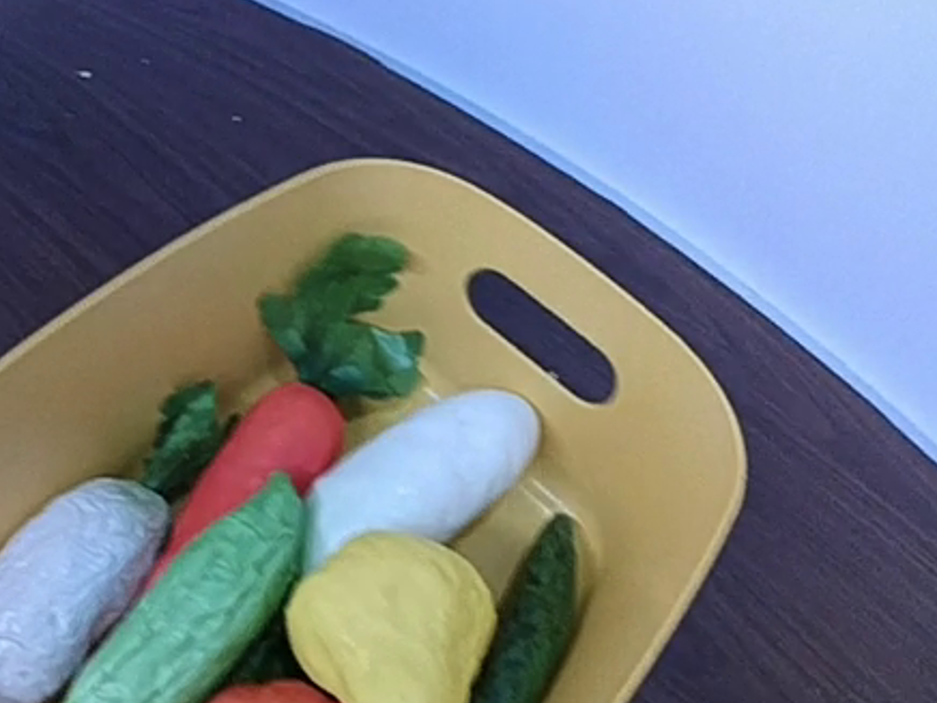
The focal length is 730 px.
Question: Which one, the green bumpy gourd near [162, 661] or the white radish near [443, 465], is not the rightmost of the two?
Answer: The green bumpy gourd

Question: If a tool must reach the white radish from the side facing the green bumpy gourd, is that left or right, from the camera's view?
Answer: Left

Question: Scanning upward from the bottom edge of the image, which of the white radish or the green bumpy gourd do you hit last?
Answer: The white radish

